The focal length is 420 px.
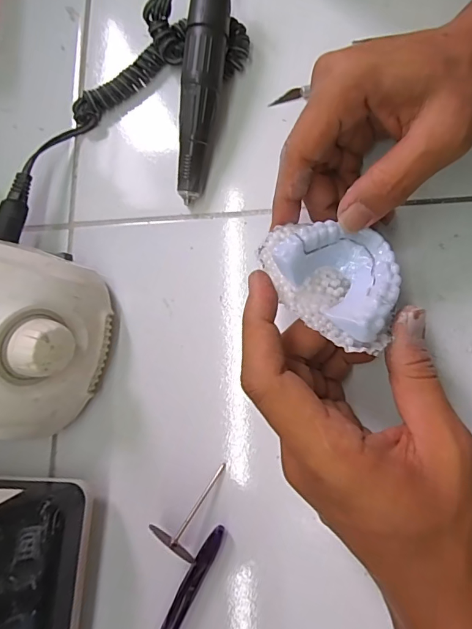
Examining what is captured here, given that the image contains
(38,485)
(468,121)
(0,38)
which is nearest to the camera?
(468,121)

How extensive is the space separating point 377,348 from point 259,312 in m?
0.06

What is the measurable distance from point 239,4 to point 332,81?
0.568ft

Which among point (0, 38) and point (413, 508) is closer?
point (413, 508)

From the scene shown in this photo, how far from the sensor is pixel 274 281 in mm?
211

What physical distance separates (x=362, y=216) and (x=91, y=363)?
17.3 centimetres

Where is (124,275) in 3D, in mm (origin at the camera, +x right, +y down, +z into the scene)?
(-72, -28, 286)

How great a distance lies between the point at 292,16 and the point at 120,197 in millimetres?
189

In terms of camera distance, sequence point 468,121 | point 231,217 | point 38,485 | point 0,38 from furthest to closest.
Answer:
point 0,38 → point 231,217 → point 38,485 → point 468,121

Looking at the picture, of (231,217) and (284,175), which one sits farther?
(231,217)

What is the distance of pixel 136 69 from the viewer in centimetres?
28.6

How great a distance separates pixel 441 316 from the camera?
0.25 metres

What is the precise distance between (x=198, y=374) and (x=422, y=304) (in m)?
0.15

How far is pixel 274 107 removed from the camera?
0.28m

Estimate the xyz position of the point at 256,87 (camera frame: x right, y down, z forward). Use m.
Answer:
(0.015, -0.168, 0.286)

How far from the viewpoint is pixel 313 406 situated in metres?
0.18

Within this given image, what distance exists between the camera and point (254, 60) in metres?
0.29

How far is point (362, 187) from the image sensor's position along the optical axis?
200 mm

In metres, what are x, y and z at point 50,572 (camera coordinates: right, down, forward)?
(-0.082, 0.114, 0.226)

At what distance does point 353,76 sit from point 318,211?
7.8 cm

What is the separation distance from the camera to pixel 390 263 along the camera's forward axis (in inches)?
8.23

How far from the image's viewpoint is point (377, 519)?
179 millimetres

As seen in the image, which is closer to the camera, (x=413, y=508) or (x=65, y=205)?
(x=413, y=508)
